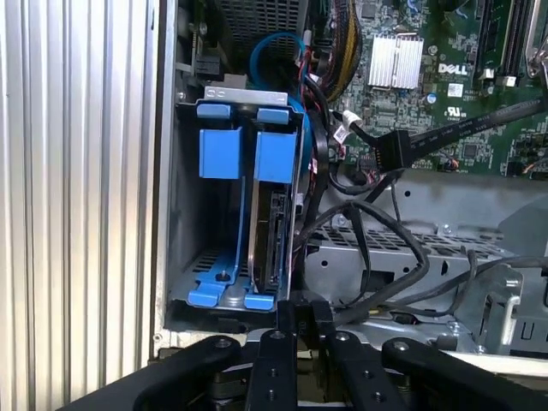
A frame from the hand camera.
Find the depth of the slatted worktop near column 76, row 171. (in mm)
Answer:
339
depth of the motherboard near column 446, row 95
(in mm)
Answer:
306
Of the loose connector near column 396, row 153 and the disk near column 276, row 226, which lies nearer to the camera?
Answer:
loose connector
